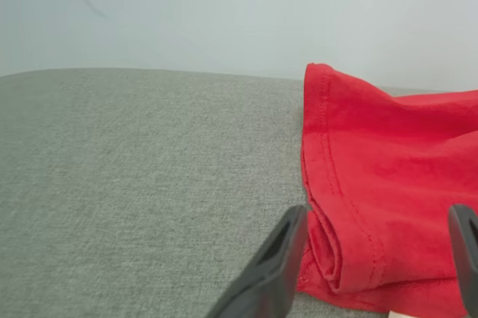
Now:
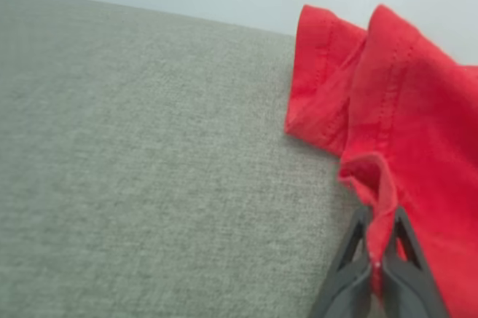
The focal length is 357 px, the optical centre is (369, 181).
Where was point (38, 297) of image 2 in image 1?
[154, 278]
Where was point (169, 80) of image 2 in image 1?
[212, 129]
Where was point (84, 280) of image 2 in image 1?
[181, 266]
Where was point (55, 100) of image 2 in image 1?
[135, 152]
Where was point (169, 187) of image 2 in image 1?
[225, 205]
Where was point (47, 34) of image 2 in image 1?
[115, 103]
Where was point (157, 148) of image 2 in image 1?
[212, 180]
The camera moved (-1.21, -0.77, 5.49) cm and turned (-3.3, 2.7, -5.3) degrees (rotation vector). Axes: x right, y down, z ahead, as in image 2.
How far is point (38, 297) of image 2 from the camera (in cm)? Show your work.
In image 1: (154, 278)
Lens distortion: too large to triangulate
Estimated depth: about 9.2 cm
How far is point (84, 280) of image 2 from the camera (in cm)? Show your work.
In image 1: (181, 266)
Lens distortion: too large to triangulate
Estimated depth: about 9.8 cm
